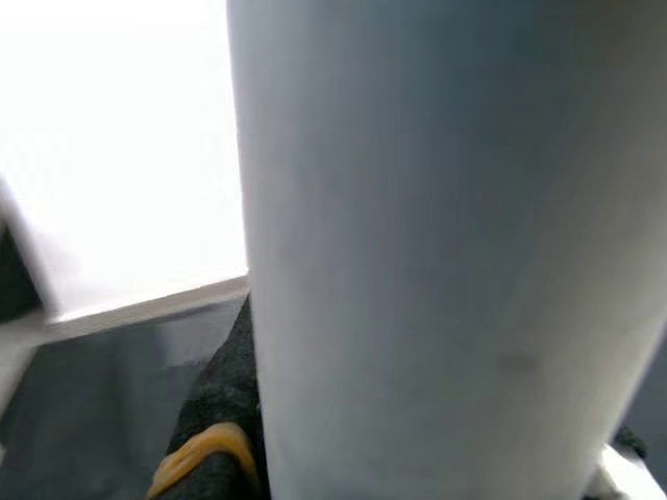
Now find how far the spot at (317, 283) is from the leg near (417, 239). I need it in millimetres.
15

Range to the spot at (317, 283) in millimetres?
55

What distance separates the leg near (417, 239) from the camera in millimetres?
49

